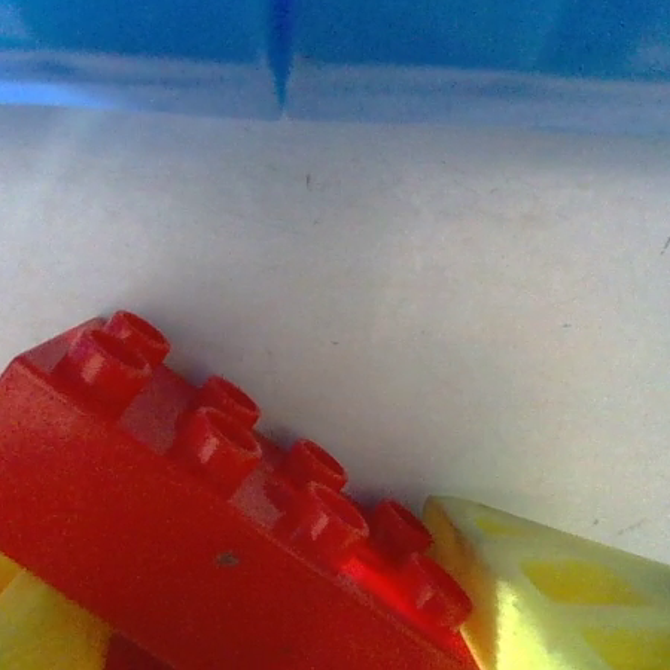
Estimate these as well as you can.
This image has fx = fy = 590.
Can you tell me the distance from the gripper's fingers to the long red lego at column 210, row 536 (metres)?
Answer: 0.032 metres
